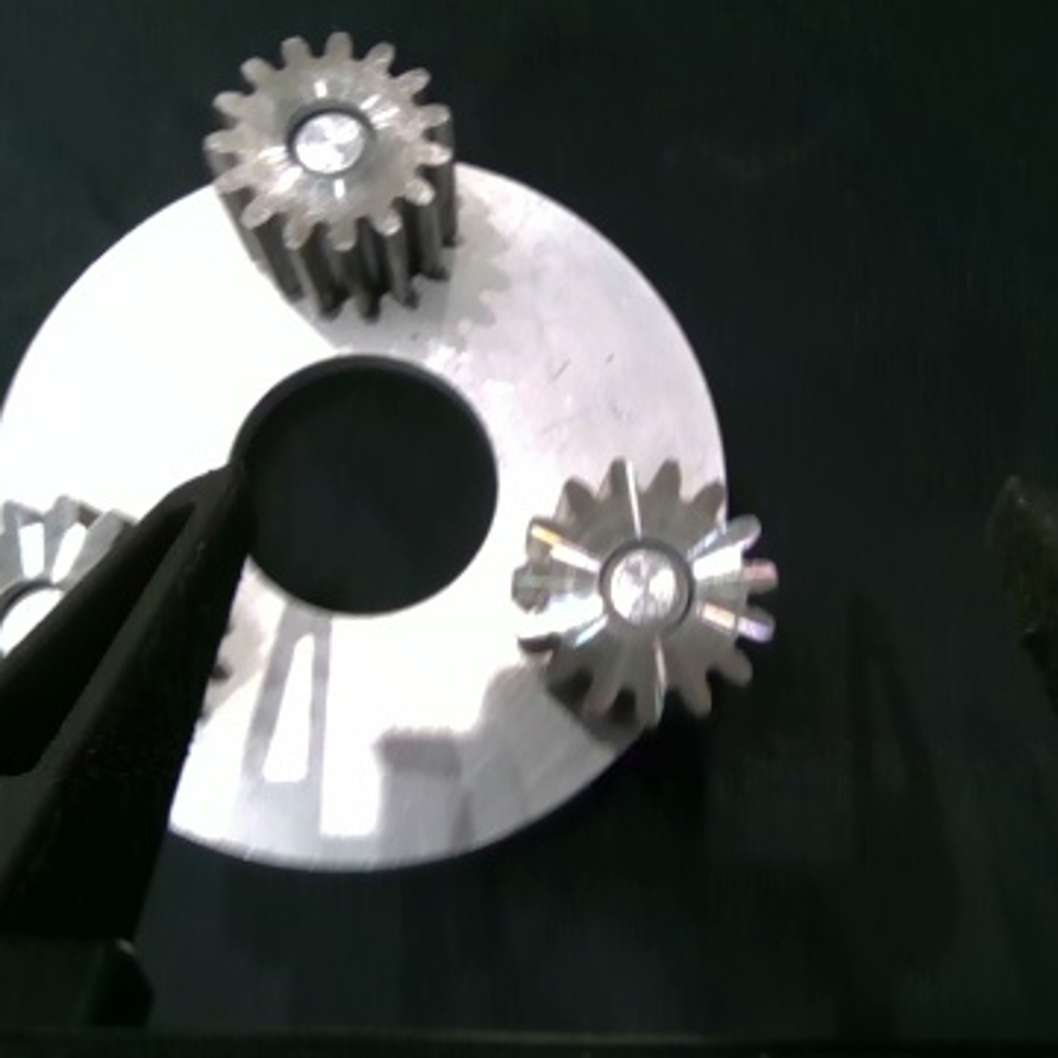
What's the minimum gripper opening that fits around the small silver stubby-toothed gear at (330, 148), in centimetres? around 4.0 cm
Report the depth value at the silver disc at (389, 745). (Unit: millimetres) around 167 mm
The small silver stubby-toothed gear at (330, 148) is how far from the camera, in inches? around 6.5 in
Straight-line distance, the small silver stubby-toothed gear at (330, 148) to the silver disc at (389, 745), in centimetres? around 10.4 cm
